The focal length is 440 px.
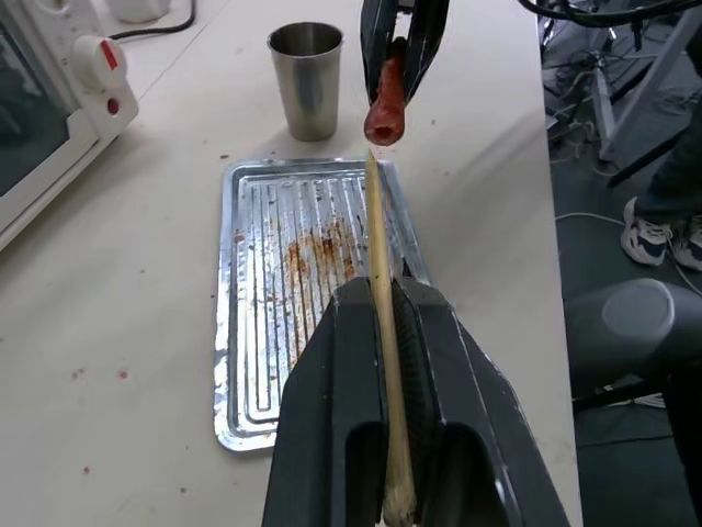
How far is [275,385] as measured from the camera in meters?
0.24

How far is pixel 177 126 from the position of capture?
1.328ft

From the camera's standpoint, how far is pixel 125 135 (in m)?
0.40

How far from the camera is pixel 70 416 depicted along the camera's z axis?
24.1 centimetres

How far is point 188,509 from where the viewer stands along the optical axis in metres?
0.21

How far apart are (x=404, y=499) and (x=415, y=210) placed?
0.865ft

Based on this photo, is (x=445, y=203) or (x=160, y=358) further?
(x=445, y=203)

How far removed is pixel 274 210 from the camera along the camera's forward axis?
1.069 feet

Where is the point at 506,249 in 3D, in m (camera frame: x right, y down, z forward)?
(0.107, -0.012, 0.287)

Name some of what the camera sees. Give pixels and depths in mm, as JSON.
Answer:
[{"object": "tray", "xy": [247, 329], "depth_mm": 263}, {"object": "steel cup", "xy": [306, 80], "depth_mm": 344}]

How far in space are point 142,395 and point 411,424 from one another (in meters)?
0.22

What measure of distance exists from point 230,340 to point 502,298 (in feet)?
0.55

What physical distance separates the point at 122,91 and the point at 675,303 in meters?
0.52

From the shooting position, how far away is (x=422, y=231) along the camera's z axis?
0.30m

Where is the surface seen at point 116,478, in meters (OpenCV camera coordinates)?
(-0.117, 0.108, 0.219)

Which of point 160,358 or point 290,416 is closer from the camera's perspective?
point 290,416

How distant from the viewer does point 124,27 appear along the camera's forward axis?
21.36 inches

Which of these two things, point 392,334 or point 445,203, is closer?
point 392,334
